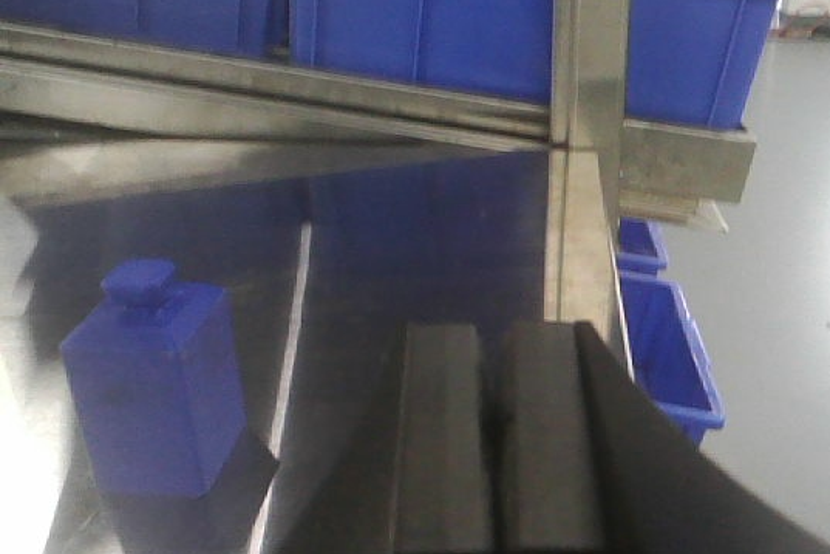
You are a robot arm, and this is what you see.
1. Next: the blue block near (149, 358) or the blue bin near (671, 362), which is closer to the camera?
the blue block
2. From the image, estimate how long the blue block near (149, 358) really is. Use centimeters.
roughly 9.2cm
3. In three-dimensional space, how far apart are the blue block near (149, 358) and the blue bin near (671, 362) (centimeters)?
roughly 101.7cm
